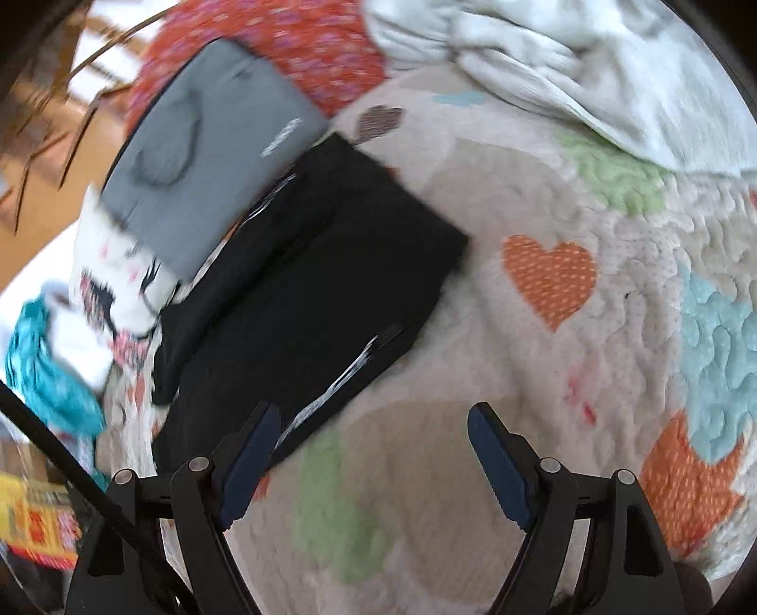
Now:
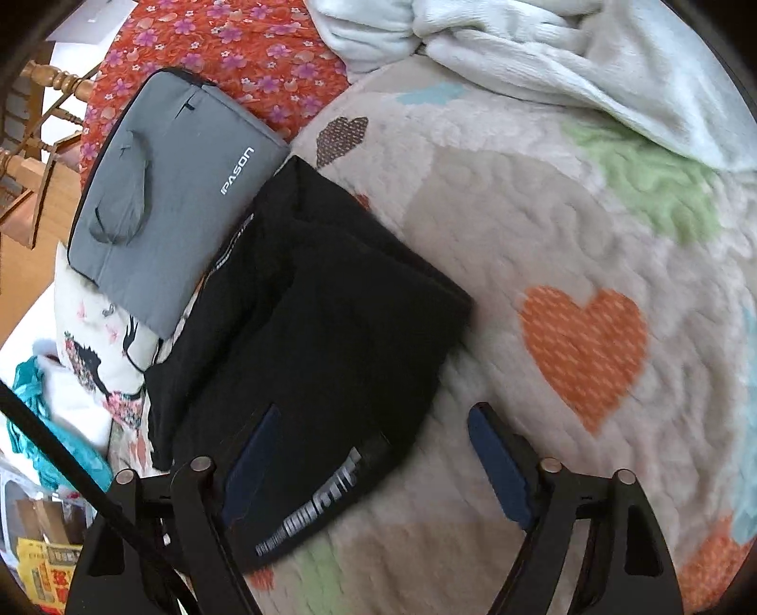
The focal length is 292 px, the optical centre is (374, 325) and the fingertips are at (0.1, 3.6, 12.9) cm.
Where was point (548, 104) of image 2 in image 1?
[545, 115]
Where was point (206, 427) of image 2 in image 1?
[222, 352]
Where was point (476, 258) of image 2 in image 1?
[475, 214]
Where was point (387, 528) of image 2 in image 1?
[390, 404]
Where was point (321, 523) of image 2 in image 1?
[329, 413]
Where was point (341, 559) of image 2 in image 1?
[342, 444]
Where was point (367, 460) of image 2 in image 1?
[381, 341]
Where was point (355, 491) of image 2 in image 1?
[366, 371]
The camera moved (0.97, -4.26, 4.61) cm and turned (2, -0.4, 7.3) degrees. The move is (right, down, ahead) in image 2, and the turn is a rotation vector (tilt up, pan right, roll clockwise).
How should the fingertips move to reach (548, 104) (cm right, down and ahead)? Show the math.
In image 1: (545, 115)
Lens distortion: significant, but it mostly cancels in the depth
Corrected for the turn = (545, 115) rotated by (-2, 0.4, -7.3) degrees = (517, 110)
Disparity in x = 517 − 548 = -31 px
Pixels from centre = 517 − 374 = 143 px
Depth = (focal length × move right − pixels from centre × move ahead) ÷ disparity = (292 × 0.97 − 143 × 4.61) ÷ (-31) = (283.24 − 659.23) ÷ (-31) = -375.99 ÷ (-31) = 12.1 cm
Right of the camera ≈ 11.2 cm
Down from the camera ≈ -14.2 cm
Offset = (right, down, depth) − fingertips = (11.2, -14.2, 12.1) − (0.1, 3.6, 12.9) = (11.1, -17.8, -0.8) cm
Would closing now pinch that exact spot? no
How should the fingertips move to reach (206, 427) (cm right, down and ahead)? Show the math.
In image 1: (222, 352)
Lens distortion: too large to triangulate
Depth ≈ 22.3 cm
Right of the camera ≈ -15.4 cm
Down from the camera ≈ 9.4 cm
Offset = (right, down, depth) − fingertips = (-15.4, 9.4, 22.3) − (0.1, 3.6, 12.9) = (-15.5, 5.8, 9.4) cm
Would closing now pinch that exact spot? no
